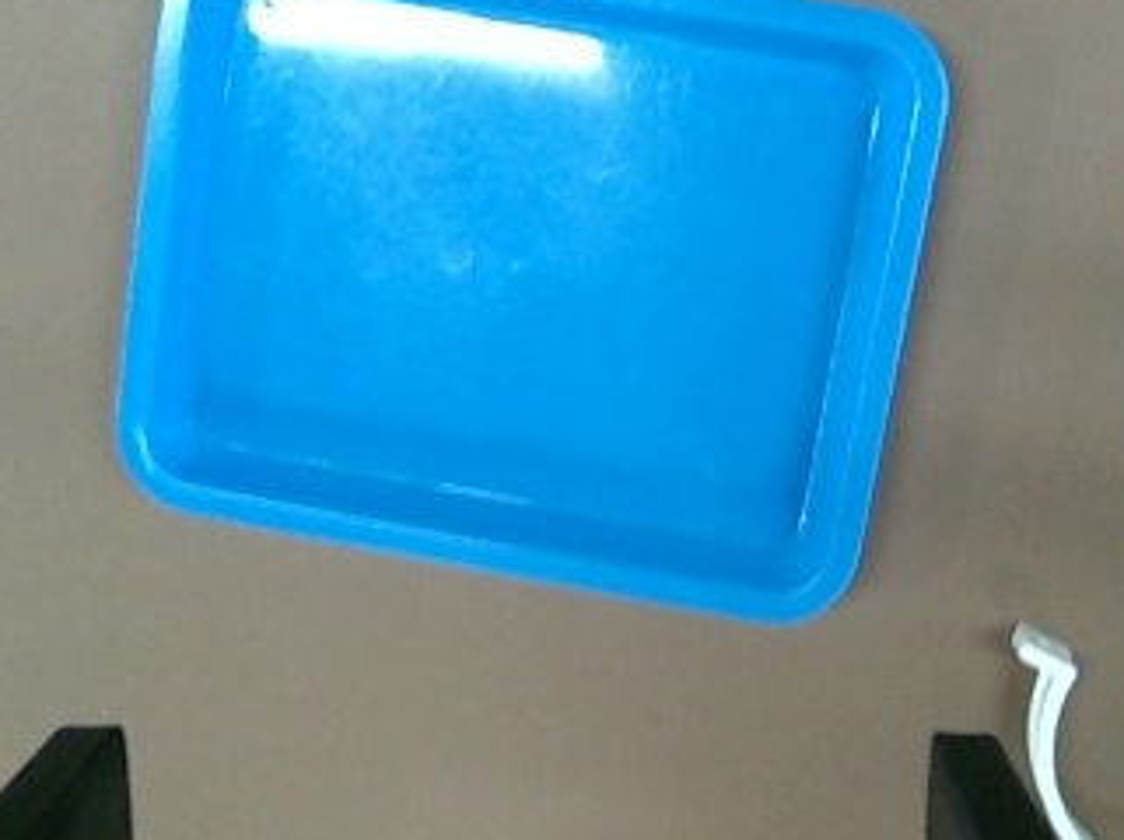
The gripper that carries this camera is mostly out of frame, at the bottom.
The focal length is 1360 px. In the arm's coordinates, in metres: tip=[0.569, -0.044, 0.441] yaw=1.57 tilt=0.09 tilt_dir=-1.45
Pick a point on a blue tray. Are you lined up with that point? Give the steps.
Blue tray: at (533, 260)
Where the gripper would land: (685, 338)
Gap right in the image ≈ -0.067 m
Gap up in the image ≈ 0.036 m
Image right, in the arm's axes = (cos(yaw), sin(yaw)) = (cos(1.57), sin(1.57)) = (0.001, 1.000)
Image up, in the arm's axes = (-sin(yaw), cos(yaw)) = (-1.000, 0.001)
Move = gap right × image right + gap up × image up = -0.067 × (0.001, 1.000) + 0.036 × (-1.000, 0.001) = (-0.036, -0.067) m
Goal = tip + move = (0.569, -0.044) + (-0.036, -0.067) = (0.533, -0.111) m
Distance to move = √((-0.036)² + (-0.067)²) = 0.076 m
Lined up (within 0.02 m)? 0.076 ≥ 0.02, so no
